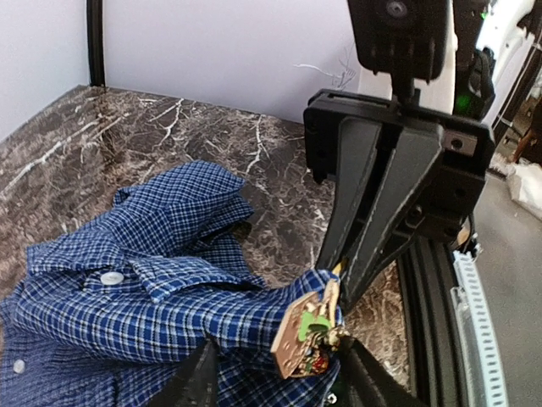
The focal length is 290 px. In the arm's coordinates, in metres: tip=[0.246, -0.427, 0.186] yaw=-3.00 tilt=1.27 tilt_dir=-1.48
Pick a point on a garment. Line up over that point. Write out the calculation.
Garment: at (95, 338)
Going straight down, the gripper lands at: (274, 355)
Gap right in the picture ≈ -0.089 m
Gap up in the picture ≈ 0.014 m
Picture right, in the arm's axes = (cos(yaw), sin(yaw)) = (cos(-3.00), sin(-3.00)) = (-0.990, -0.141)
Picture up, in the arm's axes = (-sin(yaw), cos(yaw)) = (0.141, -0.990)
Move = gap right × picture right + gap up × picture up = -0.089 × (-0.990, -0.141) + 0.014 × (0.141, -0.990) = (0.090, -0.001) m
Target = tip + move = (0.246, -0.427) + (0.090, -0.001) = (0.336, -0.428) m
Length of the move = √(0.090² + (-0.001)²) = 0.090 m
Lined up already (within 0.02 m)? 0.090 ≥ 0.02, so no
